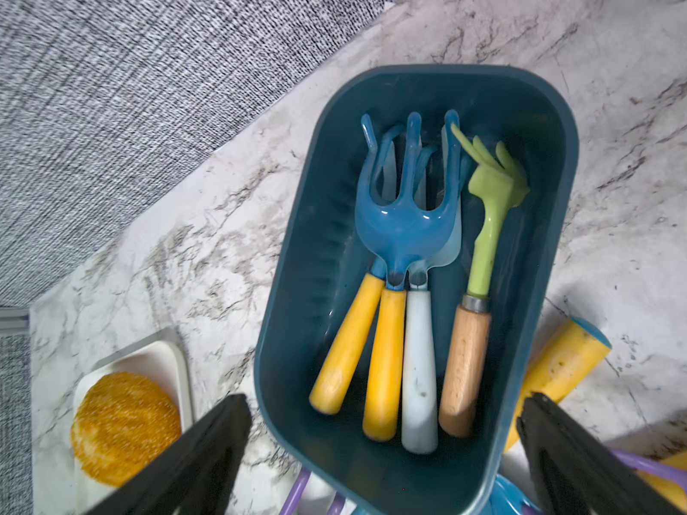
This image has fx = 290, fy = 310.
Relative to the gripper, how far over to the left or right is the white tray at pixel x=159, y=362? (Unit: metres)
The horizontal offset in the image from the tool tip to the white tray at pixel x=159, y=362 is 0.268 m left.
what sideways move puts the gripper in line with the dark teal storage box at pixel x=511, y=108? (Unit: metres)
Relative to the jaws, the side-to-side position of the dark teal storage box at pixel x=511, y=108 is 0.075 m right.
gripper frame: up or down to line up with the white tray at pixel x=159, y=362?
For pointing at the white tray at pixel x=159, y=362, the required vertical shift in the end effector's frame is down.
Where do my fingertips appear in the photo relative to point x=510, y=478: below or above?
In the photo, the fingertips are above point x=510, y=478.
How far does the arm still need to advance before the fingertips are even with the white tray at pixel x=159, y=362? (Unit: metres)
Ignoring sideways offset, the white tray at pixel x=159, y=362 is ahead of the fingertips along the tool axis by 0.185 m.
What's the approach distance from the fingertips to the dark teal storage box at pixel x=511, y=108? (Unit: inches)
The forward offset of the dark teal storage box at pixel x=511, y=108 from the gripper's fingertips along the tool axis is 5.1 in.
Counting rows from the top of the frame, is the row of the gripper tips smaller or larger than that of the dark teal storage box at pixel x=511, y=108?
The row number is larger for the gripper tips.
